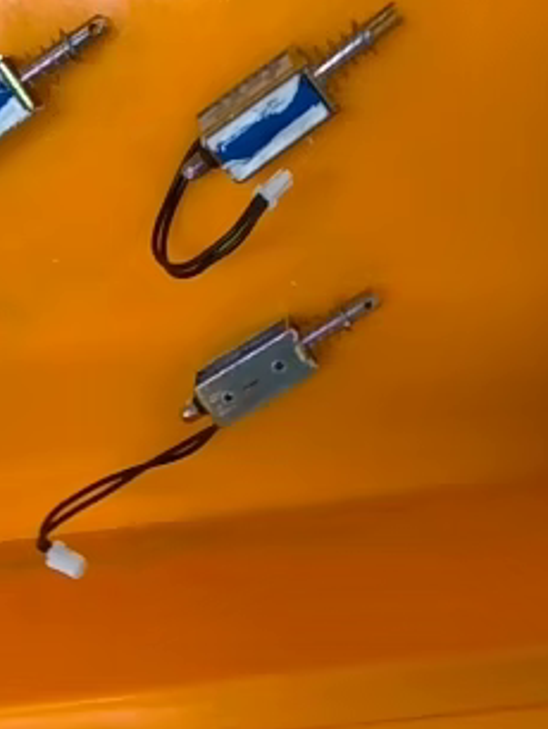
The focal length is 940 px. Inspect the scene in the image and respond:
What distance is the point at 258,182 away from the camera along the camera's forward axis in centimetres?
23.4

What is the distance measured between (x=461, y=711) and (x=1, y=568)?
129 mm

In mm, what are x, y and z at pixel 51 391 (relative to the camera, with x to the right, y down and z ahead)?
(-60, 7, 251)

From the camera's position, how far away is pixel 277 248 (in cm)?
23.9

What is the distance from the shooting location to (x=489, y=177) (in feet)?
0.77

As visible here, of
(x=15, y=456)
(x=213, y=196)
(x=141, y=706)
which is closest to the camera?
(x=141, y=706)

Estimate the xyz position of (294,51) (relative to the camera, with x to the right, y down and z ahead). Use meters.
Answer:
(0.004, -0.072, 0.214)

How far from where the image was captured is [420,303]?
24.6cm

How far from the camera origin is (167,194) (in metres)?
0.23

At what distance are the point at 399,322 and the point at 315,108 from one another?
2.46 inches

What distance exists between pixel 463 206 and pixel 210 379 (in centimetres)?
7.7

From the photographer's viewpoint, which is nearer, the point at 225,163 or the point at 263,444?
the point at 225,163

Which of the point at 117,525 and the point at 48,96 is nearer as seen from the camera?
the point at 48,96

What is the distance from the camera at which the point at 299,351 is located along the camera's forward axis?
0.23m

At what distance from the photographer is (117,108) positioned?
0.741ft

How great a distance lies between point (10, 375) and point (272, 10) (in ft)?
0.38

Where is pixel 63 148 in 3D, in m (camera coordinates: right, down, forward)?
(-0.052, -0.053, 0.229)

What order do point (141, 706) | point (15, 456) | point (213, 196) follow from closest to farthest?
point (141, 706)
point (213, 196)
point (15, 456)

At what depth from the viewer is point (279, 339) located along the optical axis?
0.768 ft

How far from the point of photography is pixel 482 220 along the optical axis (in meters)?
0.24

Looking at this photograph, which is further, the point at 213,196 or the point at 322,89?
the point at 213,196

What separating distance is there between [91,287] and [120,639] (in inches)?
3.49
